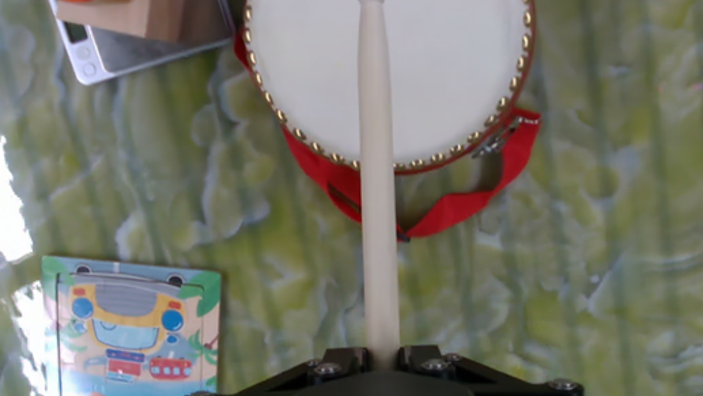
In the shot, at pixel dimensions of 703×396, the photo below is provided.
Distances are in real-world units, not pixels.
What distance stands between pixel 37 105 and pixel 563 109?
409mm

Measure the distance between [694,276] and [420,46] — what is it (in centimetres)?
30.2

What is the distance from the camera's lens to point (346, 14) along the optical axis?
1.146 feet

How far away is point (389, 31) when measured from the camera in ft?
1.143

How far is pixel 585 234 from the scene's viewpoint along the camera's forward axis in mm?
475

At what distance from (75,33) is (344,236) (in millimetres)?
254

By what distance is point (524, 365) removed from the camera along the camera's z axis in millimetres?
503

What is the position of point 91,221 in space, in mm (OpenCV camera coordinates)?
(-211, 19, 516)

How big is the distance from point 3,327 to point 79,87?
0.723 ft

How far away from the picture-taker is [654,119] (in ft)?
1.480

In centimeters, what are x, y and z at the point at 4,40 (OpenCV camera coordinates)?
(-26.7, -12.2, 49.2)

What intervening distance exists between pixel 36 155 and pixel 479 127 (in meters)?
0.360

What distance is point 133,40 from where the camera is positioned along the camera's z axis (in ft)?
1.544

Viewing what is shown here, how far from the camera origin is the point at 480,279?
1.615 ft

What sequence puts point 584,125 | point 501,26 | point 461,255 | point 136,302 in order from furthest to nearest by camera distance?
point 136,302 → point 461,255 → point 584,125 → point 501,26

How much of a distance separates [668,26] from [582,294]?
213mm

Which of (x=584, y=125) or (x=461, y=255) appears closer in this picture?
(x=584, y=125)

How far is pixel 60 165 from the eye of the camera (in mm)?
508

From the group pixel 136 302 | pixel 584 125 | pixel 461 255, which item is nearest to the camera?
pixel 584 125

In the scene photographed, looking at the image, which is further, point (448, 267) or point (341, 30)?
point (448, 267)

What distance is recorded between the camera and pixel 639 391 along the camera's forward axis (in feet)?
1.634

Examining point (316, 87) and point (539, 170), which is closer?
point (316, 87)

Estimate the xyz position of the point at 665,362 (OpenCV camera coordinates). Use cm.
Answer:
(25.7, 13.5, 49.0)
